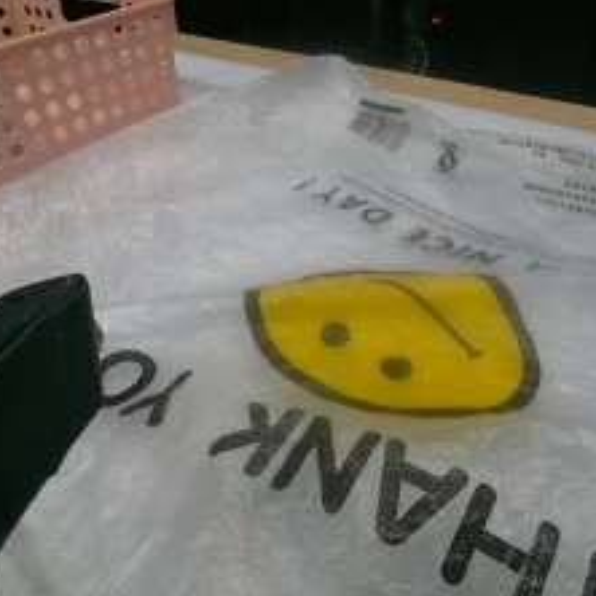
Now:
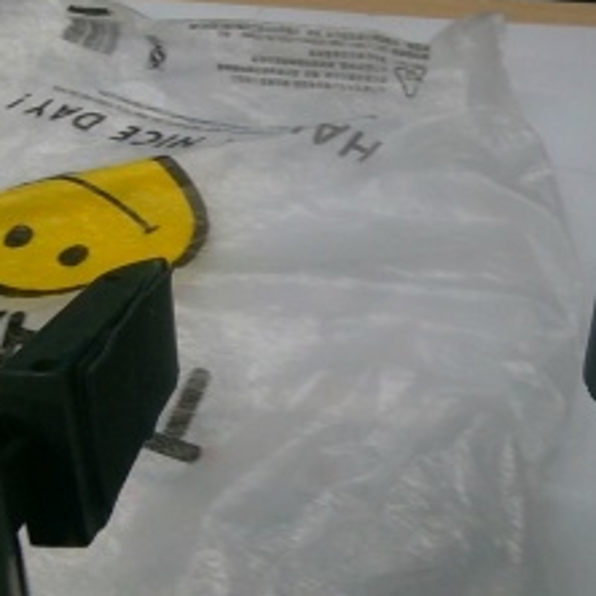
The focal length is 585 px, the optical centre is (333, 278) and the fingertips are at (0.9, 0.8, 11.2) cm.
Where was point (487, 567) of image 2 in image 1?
out of view
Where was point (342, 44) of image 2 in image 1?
out of view
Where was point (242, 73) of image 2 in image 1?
[550, 196]
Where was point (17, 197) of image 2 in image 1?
[341, 294]
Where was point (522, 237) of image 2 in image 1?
out of view
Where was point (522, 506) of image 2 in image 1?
out of view
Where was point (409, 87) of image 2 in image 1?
out of view
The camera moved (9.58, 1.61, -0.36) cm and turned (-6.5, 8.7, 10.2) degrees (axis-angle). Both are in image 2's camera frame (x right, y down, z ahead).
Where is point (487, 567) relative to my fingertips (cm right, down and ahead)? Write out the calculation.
Same point in image 1: out of view, so can't triangulate
Depth ≈ 14.0 cm
Right of the camera = (x − centre x) × depth / focal length = (487 − 333) × 14.0 / 585 = 3.7 cm
Down from the camera = (y − centre y) × depth / focal length = (567 − 278) × 14.0 / 585 = 6.9 cm
From the fingertips = (right, down, depth) − fingertips = (3.7, 6.9, 14.0) − (0.9, 0.8, 11.2) = (2.8, 6.1, 2.8) cm
Would the fingertips close on that exact spot? no
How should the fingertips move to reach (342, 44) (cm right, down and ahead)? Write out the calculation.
Same point in image 1: out of view, so can't triangulate
Depth ≈ 29.9 cm
Right of the camera = (x − centre x) × depth / focal length = (342 − 333) × 29.9 / 585 = 0.5 cm
Down from the camera = (y − centre y) × depth / focal length = (44 − 278) × 29.9 / 585 = -12.0 cm
From the fingertips = (right, down, depth) − fingertips = (0.5, -12.0, 29.9) − (0.9, 0.8, 11.2) = (-0.4, -12.8, 18.7) cm
Would the fingertips close on that exact spot? no
